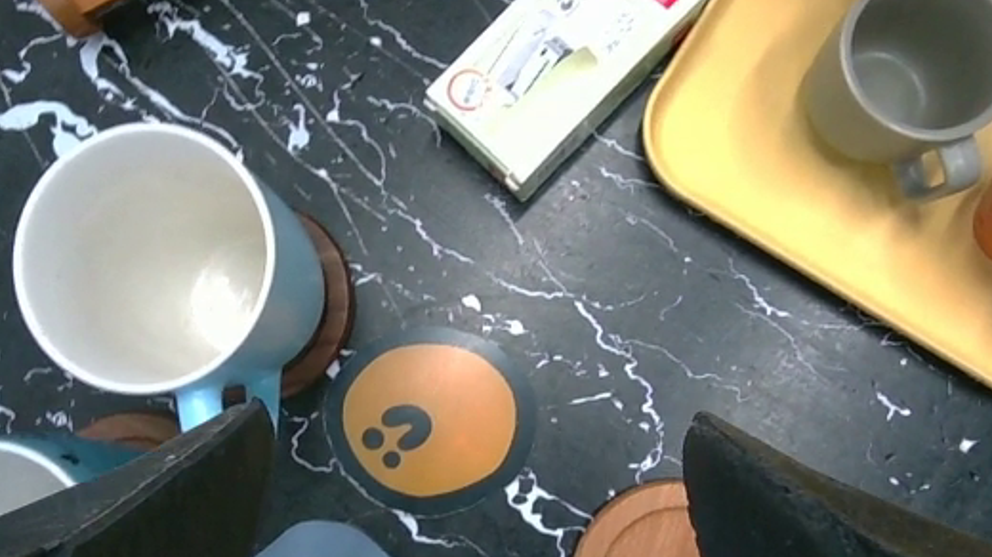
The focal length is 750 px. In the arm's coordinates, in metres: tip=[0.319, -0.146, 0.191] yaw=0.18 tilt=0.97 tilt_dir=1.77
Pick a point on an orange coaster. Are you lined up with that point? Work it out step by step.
Orange coaster: at (430, 426)
Spot straight below the gripper: (491, 421)
Gap right in the image ≈ -0.027 m
Gap up in the image ≈ -0.002 m
Image right, in the arm's axes = (cos(yaw), sin(yaw)) = (cos(0.18), sin(0.18)) = (0.984, 0.179)
Image up, in the arm's axes = (-sin(yaw), cos(yaw)) = (-0.179, 0.984)
Move = gap right × image right + gap up × image up = -0.027 × (0.984, 0.179) + (-0.002) × (-0.179, 0.984) = (-0.026, -0.007) m
Target = tip + move = (0.319, -0.146) + (-0.026, -0.007) = (0.293, -0.153) m
Distance to move = √((-0.026)² + (-0.007)²) = 0.027 m
Lined up (within 0.02 m)? 0.027 ≥ 0.02, so no
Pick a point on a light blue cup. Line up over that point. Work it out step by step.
Light blue cup: at (155, 264)
Spot straight below the gripper: (491, 421)
Gap right in the image ≈ -0.129 m
Gap up in the image ≈ 0.060 m
Image right, in the arm's axes = (cos(yaw), sin(yaw)) = (cos(0.18), sin(0.18)) = (0.984, 0.179)
Image up, in the arm's axes = (-sin(yaw), cos(yaw)) = (-0.179, 0.984)
Move = gap right × image right + gap up × image up = -0.129 × (0.984, 0.179) + 0.060 × (-0.179, 0.984) = (-0.138, 0.036) m
Target = tip + move = (0.319, -0.146) + (-0.138, 0.036) = (0.181, -0.110) m
Distance to move = √((-0.138)² + 0.036²) = 0.143 m
Lined up already (within 0.02 m)? 0.143 ≥ 0.02, so no
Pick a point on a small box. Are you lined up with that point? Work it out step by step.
Small box: at (563, 44)
Spot straight below the gripper: (491, 421)
Gap right in the image ≈ 0.029 m
Gap up in the image ≈ 0.150 m
Image right, in the arm's axes = (cos(yaw), sin(yaw)) = (cos(0.18), sin(0.18)) = (0.984, 0.179)
Image up, in the arm's axes = (-sin(yaw), cos(yaw)) = (-0.179, 0.984)
Move = gap right × image right + gap up × image up = 0.029 × (0.984, 0.179) + 0.150 × (-0.179, 0.984) = (0.002, 0.153) m
Target = tip + move = (0.319, -0.146) + (0.002, 0.153) = (0.321, 0.007) m
Distance to move = √(0.002² + 0.153²) = 0.153 m
Lined up (within 0.02 m)? 0.153 ≥ 0.02, so no
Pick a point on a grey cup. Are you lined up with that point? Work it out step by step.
Grey cup: at (907, 63)
Spot straight below the gripper: (491, 421)
Gap right in the image ≈ 0.175 m
Gap up in the image ≈ 0.150 m
Image right, in the arm's axes = (cos(yaw), sin(yaw)) = (cos(0.18), sin(0.18)) = (0.984, 0.179)
Image up, in the arm's axes = (-sin(yaw), cos(yaw)) = (-0.179, 0.984)
Move = gap right × image right + gap up × image up = 0.175 × (0.984, 0.179) + 0.150 × (-0.179, 0.984) = (0.145, 0.179) m
Target = tip + move = (0.319, -0.146) + (0.145, 0.179) = (0.464, 0.033) m
Distance to move = √(0.145² + 0.179²) = 0.230 m
Lined up (within 0.02 m)? 0.230 ≥ 0.02, so no
